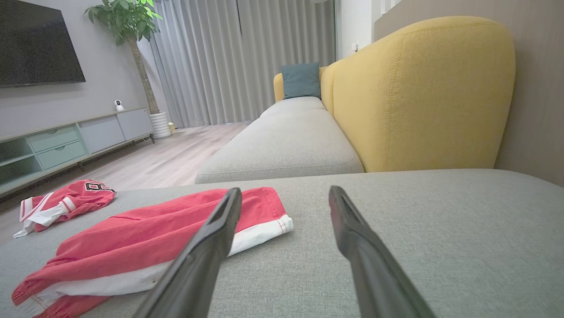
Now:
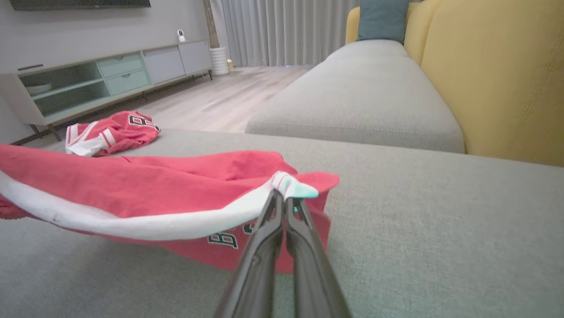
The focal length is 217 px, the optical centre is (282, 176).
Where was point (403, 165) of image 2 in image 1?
[310, 186]
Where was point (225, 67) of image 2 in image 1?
[167, 130]
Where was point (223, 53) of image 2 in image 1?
[164, 117]
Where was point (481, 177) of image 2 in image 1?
[356, 184]
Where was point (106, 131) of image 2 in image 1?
[66, 199]
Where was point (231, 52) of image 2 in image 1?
[171, 116]
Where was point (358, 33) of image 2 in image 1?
[284, 93]
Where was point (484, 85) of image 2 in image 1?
[364, 126]
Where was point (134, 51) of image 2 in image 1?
[69, 123]
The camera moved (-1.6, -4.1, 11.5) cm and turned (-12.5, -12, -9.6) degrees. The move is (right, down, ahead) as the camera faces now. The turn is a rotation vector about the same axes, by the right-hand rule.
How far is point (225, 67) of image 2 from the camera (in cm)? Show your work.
Match in image 1: (167, 130)
Lens distortion: small
Without the rotation = (167, 130) rotated by (12.5, 12, 9.6) degrees = (226, 68)
Disparity in x = 226 − 225 = 1 px, too small to triangulate
Depth ≈ 325.3 cm
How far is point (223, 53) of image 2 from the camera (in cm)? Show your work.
Match in image 1: (164, 117)
Lens distortion: small
Without the rotation = (164, 117) rotated by (12.5, 12, 9.6) degrees = (225, 54)
Disparity in x = 225 − 223 = 2 px, too small to triangulate
Depth ≈ 315.0 cm
